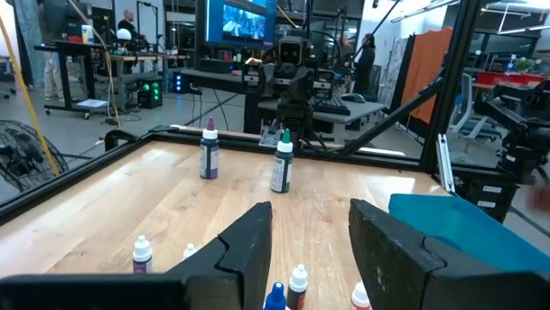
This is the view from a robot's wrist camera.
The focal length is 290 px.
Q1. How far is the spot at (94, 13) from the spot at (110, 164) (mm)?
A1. 3761

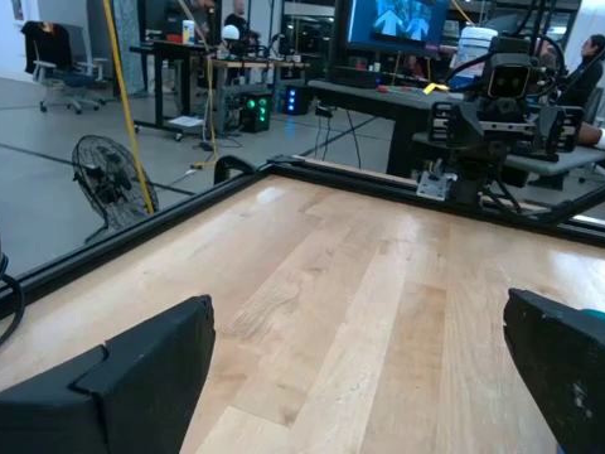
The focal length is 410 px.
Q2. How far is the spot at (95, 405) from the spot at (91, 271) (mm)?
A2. 404

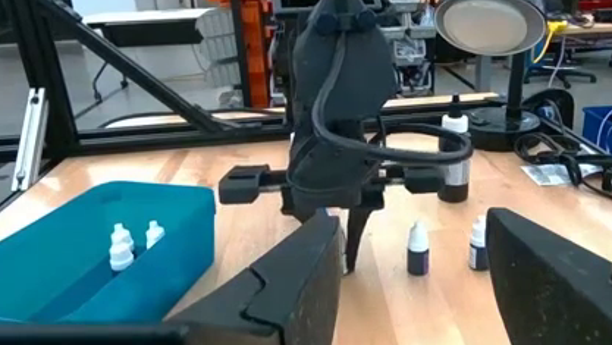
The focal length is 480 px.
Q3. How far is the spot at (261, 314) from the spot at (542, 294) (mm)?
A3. 47

